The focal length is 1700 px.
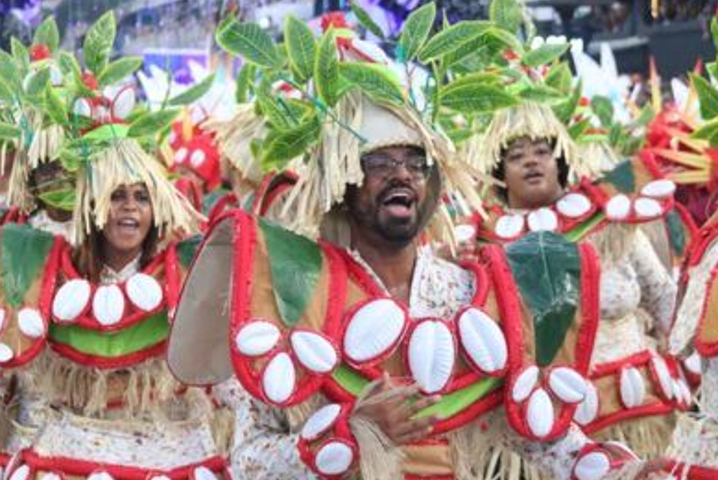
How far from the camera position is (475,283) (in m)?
3.16

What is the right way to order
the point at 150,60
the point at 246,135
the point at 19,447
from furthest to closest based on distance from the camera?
1. the point at 150,60
2. the point at 19,447
3. the point at 246,135

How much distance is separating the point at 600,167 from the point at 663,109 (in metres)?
2.18

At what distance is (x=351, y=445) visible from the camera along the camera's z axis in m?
2.79

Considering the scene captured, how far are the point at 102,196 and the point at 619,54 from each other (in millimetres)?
24144

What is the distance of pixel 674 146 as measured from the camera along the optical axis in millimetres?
7840

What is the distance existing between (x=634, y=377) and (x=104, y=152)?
7.37 ft

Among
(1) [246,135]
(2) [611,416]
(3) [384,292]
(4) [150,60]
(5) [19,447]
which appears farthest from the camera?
(4) [150,60]

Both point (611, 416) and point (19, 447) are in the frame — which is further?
point (611, 416)

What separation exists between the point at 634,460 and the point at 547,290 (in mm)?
342

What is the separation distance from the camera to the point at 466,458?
3119 mm

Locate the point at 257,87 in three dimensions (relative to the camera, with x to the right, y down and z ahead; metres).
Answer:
(-0.20, -0.30, 3.36)

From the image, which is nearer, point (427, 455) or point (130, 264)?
point (427, 455)

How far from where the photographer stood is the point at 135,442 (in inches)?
164

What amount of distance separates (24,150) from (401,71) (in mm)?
1997

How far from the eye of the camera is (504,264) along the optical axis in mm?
3101

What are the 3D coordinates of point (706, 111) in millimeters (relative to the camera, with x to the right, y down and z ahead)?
(846, -312, 4204)

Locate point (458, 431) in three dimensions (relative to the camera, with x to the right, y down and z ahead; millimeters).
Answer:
(180, 344, 3069)

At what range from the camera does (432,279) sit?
3146 mm

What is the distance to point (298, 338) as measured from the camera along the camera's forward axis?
9.45 feet

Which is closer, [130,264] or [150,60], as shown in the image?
[130,264]

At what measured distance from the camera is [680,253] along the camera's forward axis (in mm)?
7689

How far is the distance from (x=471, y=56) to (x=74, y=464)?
58.3 inches
